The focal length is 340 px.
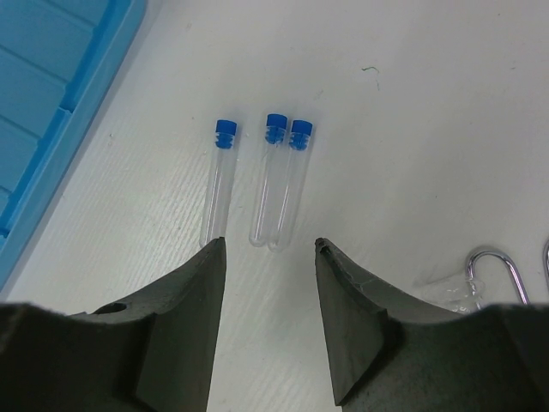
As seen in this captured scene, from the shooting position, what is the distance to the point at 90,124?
0.743ft

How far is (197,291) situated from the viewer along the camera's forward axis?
9.4cm

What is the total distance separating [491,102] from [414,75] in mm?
51

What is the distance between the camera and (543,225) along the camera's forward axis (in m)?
0.207

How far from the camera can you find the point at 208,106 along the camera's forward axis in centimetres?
22.2

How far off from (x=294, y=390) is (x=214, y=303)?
0.132 m

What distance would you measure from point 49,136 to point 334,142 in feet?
0.626

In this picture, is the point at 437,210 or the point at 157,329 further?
the point at 437,210

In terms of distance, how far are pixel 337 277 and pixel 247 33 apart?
18.6 centimetres

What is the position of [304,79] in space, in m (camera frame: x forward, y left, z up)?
(0.218, -0.020, 0.083)

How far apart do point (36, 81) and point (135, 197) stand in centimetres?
10.3

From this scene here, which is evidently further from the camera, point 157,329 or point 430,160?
point 430,160

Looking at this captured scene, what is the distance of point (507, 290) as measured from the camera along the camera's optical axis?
20.7 centimetres

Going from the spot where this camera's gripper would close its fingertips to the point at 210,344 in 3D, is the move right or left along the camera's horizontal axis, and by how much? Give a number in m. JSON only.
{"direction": "left", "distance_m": 0.020}

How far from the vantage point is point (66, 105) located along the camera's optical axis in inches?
8.76

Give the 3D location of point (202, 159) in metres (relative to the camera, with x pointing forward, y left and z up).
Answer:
(0.221, 0.048, 0.032)

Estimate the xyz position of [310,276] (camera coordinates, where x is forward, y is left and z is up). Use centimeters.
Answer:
(21.5, -2.3, -4.5)

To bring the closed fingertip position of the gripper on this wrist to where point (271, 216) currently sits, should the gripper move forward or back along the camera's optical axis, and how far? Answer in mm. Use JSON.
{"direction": "forward", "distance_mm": 68}

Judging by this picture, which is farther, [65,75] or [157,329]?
[65,75]

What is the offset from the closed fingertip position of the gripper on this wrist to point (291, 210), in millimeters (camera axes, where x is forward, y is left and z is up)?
(67, -13, 14)

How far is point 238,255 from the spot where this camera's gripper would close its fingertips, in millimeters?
74

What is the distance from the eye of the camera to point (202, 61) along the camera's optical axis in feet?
0.731

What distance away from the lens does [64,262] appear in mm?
226

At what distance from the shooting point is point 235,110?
221 mm

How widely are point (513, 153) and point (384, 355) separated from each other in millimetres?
207
